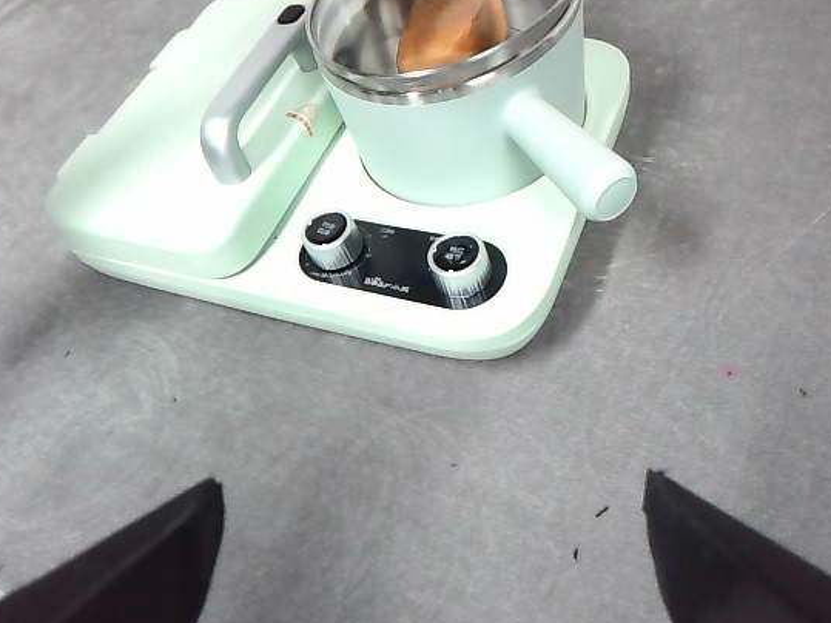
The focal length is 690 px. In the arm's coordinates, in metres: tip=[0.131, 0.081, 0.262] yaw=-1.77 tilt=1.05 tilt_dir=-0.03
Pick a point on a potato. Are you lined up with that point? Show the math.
Potato: pixel (452, 19)
Spot straight below the gripper: below the picture
Gap right in the picture ≈ -0.016 m
Gap up in the picture ≈ 0.320 m
Picture right, in the arm's axes = (cos(yaw), sin(yaw)) = (cos(-1.77), sin(-1.77)) = (-0.198, -0.980)
Picture up, in the arm's axes = (-sin(yaw), cos(yaw)) = (0.980, -0.198)
Move = gap right × picture right + gap up × picture up = -0.016 × (-0.198, -0.980) + 0.320 × (0.980, -0.198) = (0.317, -0.048) m
Goal = tip + move = (0.131, 0.081) + (0.317, -0.048) = (0.448, 0.033) m
Distance to move = √(0.317² + (-0.048)²) = 0.321 m
Lined up (within 0.02 m)? 0.321 ≥ 0.02, so no
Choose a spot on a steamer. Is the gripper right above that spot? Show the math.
Steamer: pixel (460, 111)
Spot straight below the gripper: below the picture
Gap right in the picture ≈ -0.017 m
Gap up in the picture ≈ 0.262 m
Picture right, in the arm's axes = (cos(yaw), sin(yaw)) = (cos(-1.77), sin(-1.77)) = (-0.198, -0.980)
Picture up, in the arm's axes = (-sin(yaw), cos(yaw)) = (0.980, -0.198)
Move = gap right × picture right + gap up × picture up = -0.017 × (-0.198, -0.980) + 0.262 × (0.980, -0.198) = (0.260, -0.035) m
Goal = tip + move = (0.131, 0.081) + (0.260, -0.035) = (0.391, 0.046) m
Distance to move = √(0.260² + (-0.035)²) = 0.262 m
Lined up (within 0.02 m)? 0.262 ≥ 0.02, so no
